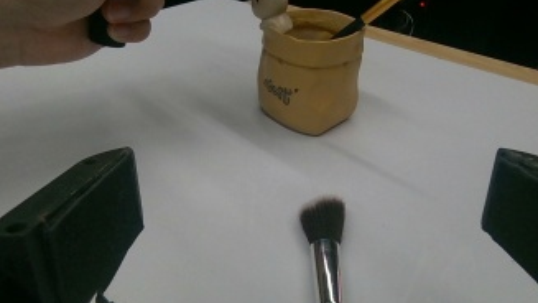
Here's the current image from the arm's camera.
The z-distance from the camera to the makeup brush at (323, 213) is 20 centimetres.
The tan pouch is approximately 8 centimetres in width.
